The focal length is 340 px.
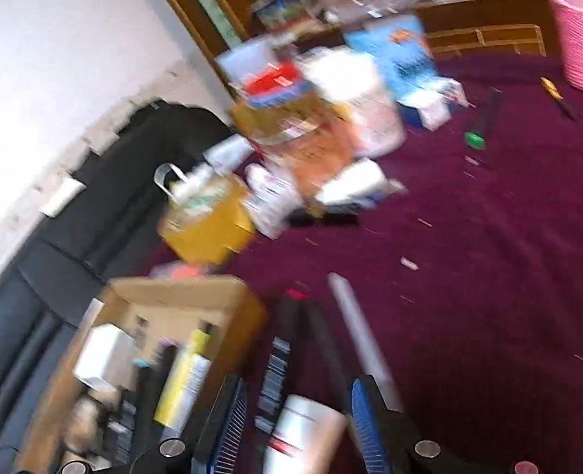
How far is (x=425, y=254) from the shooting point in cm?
23.3

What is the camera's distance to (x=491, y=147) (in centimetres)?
29.1

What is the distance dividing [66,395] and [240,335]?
223 mm

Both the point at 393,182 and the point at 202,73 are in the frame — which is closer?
the point at 393,182

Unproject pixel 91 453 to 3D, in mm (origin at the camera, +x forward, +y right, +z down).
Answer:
(198, -167, 166)

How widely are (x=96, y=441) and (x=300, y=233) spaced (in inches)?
10.22

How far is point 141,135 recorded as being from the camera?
48.91 inches

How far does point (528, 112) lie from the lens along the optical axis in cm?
31.2

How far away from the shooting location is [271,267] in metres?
0.304

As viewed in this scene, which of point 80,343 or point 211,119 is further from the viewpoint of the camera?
point 211,119

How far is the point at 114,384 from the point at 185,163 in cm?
116.8

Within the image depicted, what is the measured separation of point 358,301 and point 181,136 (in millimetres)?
1304

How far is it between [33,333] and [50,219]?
392 mm

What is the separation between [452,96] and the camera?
35.6 cm

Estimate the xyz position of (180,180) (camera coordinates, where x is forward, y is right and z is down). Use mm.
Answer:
(1017, -345, -183)

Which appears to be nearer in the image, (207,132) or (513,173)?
(513,173)

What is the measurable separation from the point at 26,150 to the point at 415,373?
1514mm

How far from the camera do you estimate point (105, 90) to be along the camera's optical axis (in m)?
1.293

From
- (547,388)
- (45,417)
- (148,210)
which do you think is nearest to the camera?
(547,388)

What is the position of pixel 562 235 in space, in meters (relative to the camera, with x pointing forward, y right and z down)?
(0.185, 0.191, -0.010)

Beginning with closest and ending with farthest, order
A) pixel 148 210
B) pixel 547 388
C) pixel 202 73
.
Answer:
pixel 547 388 → pixel 148 210 → pixel 202 73

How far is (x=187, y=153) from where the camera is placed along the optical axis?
1.329 metres

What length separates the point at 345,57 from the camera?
37.1 cm
